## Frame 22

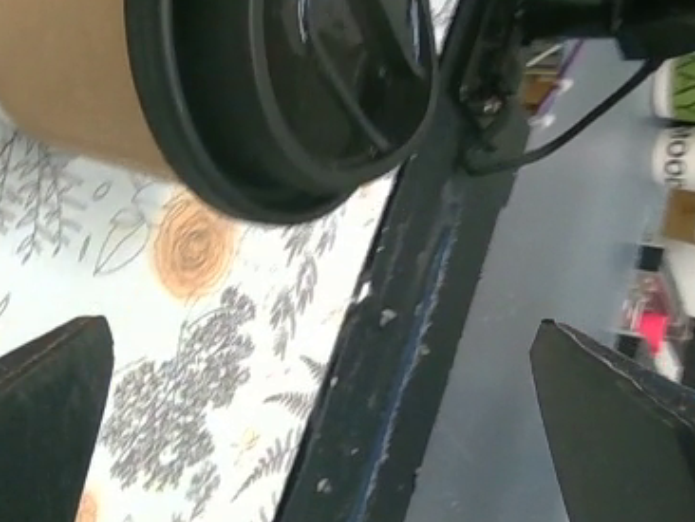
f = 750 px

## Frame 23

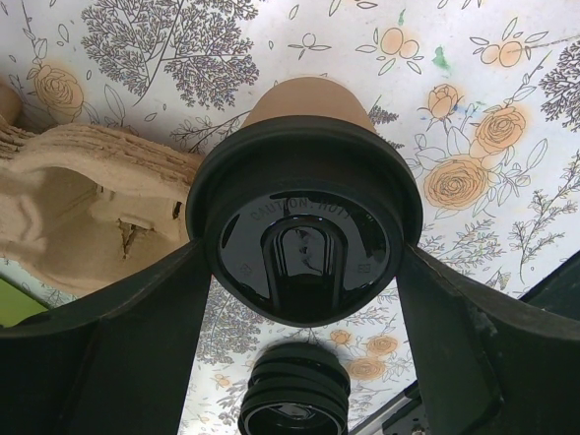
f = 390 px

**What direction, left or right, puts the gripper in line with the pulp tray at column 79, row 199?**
Easy: left.

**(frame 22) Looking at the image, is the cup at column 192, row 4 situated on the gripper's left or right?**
Confirmed: left.

